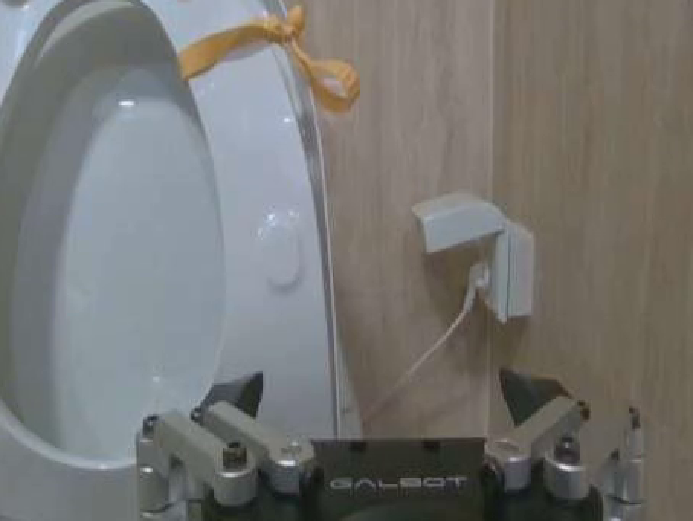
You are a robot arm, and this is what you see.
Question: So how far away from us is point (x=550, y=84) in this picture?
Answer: 24.0 inches

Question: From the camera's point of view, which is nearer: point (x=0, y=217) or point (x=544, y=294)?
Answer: point (x=0, y=217)

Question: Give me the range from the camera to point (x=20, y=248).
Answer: 16.8 inches

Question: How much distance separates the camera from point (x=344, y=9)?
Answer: 28.9 inches

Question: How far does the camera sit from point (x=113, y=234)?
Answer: 18.5 inches

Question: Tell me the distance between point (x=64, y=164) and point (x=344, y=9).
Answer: 17.2 inches

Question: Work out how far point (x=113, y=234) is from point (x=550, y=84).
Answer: 20.5 inches

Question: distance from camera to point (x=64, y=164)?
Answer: 17.8 inches

